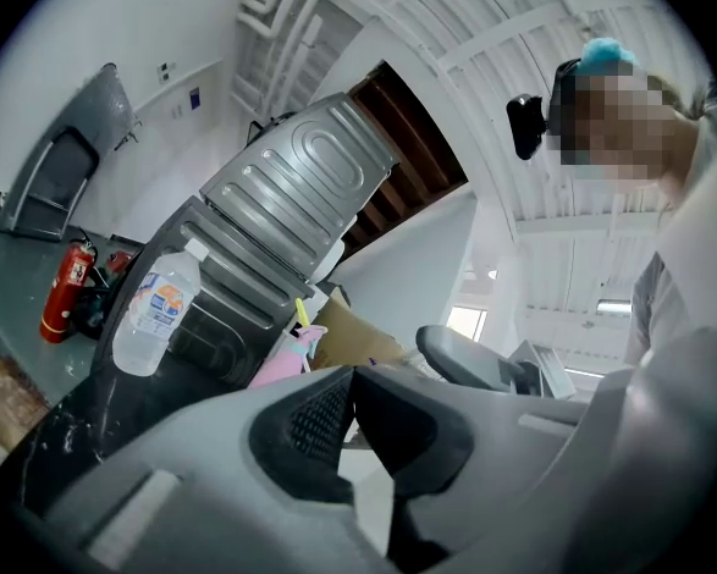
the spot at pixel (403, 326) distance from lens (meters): 1.3
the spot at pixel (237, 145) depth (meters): 2.1
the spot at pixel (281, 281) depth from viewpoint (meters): 0.6
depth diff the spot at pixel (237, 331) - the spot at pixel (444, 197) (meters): -1.1
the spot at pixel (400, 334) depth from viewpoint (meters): 1.3
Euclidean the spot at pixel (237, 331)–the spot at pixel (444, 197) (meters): 2.0
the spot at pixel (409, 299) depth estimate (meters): 1.4
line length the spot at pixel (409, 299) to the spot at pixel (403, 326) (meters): 0.2
